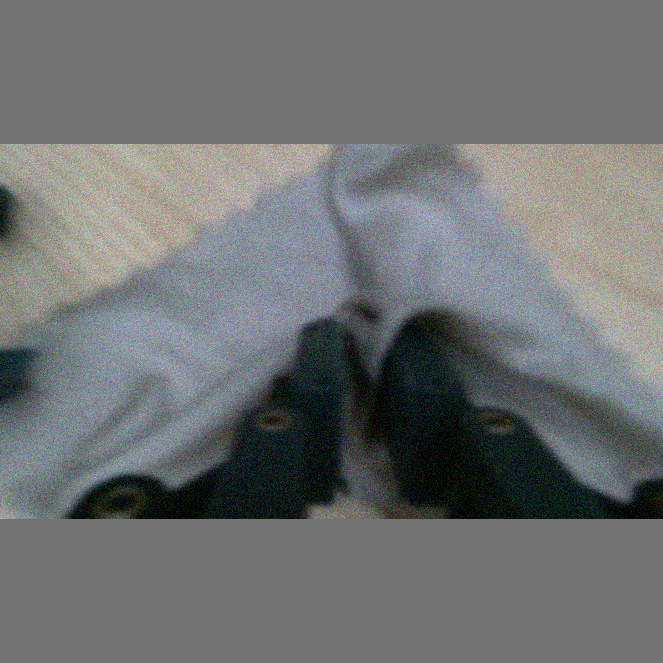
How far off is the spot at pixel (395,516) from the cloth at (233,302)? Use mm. 89
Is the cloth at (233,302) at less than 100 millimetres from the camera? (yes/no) No.
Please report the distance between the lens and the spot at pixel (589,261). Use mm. 165
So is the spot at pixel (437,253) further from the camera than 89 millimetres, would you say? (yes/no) Yes.
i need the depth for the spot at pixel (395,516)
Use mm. 126
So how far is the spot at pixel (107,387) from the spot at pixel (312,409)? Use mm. 94
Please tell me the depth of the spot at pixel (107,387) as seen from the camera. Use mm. 140
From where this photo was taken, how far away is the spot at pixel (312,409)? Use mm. 78
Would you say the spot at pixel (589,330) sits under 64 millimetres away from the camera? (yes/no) No.
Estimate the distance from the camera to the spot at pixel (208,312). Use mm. 151
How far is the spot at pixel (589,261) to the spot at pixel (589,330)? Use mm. 29
